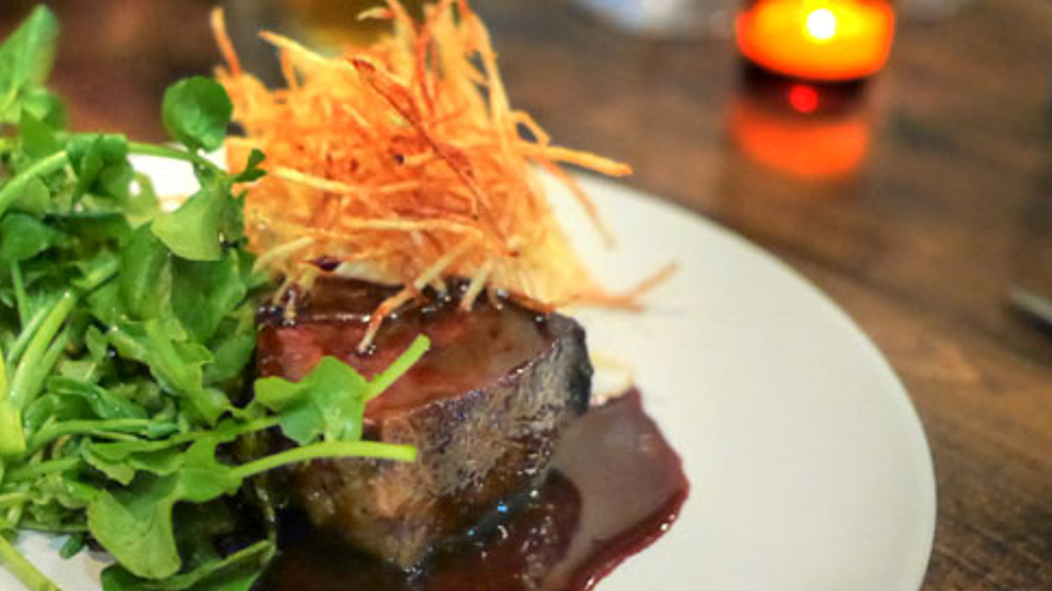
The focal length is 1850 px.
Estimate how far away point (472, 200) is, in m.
0.427
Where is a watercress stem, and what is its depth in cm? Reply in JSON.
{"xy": [327, 450], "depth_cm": 36.3}
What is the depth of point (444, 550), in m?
0.402
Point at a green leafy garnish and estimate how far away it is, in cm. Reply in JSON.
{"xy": [94, 385], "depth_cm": 39.0}
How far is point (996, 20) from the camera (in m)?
0.767
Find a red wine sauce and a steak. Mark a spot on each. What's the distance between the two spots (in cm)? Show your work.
Red wine sauce: at (483, 566), depth ≈ 39.7 cm
Steak: at (431, 409), depth ≈ 38.9 cm
Offset across the image ≈ 3.6 cm
Depth offset = 39.7 - 38.9 = 0.8 cm
Straight-line distance = √(offset across the image² + depth offset²) = √(3.6² + 0.8²) = 3.7 cm
